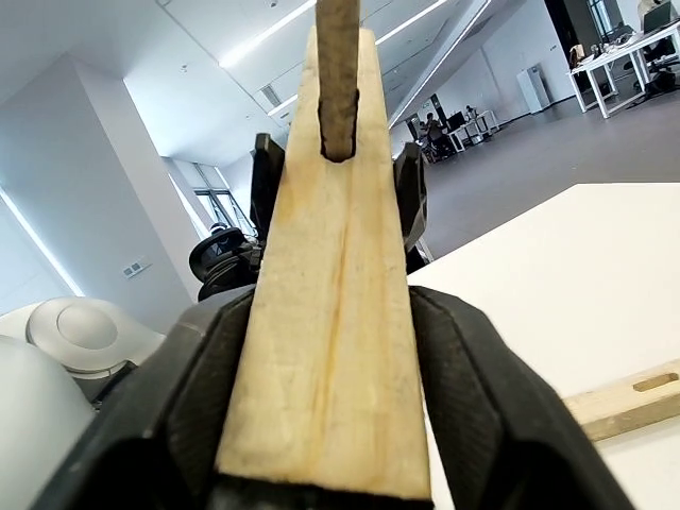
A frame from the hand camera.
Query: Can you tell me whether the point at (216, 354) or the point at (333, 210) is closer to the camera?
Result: The point at (216, 354).
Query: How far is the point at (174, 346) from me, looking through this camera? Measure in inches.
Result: ~2.5 inches.
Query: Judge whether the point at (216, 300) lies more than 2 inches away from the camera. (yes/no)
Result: Yes.
